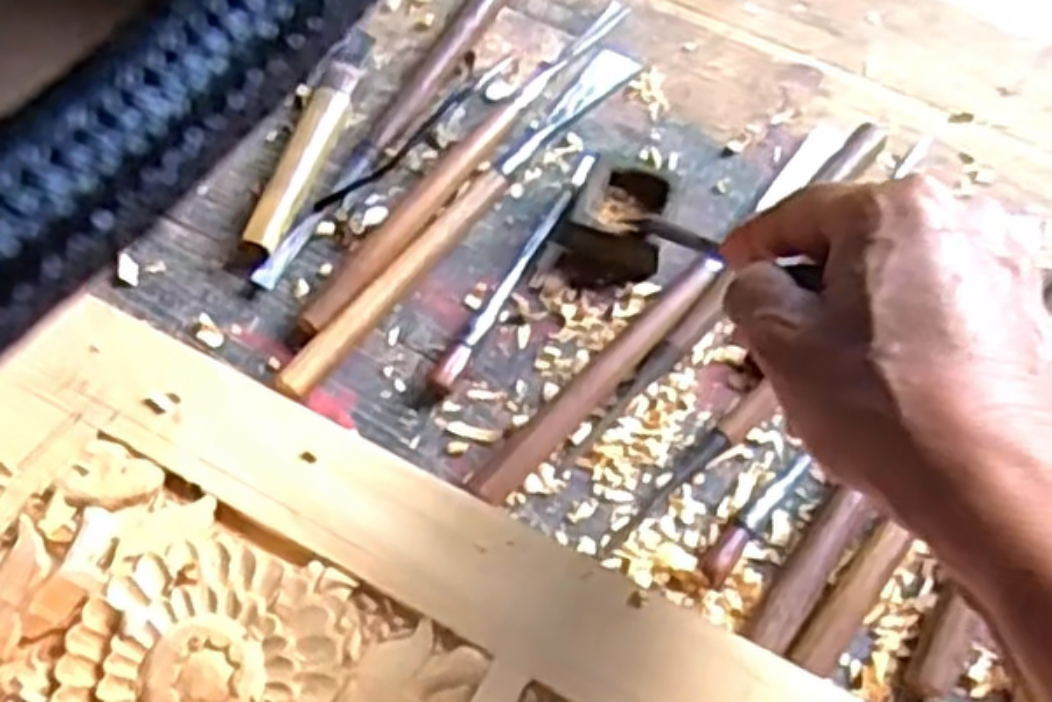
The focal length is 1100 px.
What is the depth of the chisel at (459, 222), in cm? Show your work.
Edges: (286, 395), (626, 55)
Real size: about 23.7 cm
Size in pixels = sqrt((626 - 286)^2 + (395 - 55)^2) = 481 px
Depth = focal length * real size / size in pixels = 1100 * 23.7 / 481 = 54.2 cm
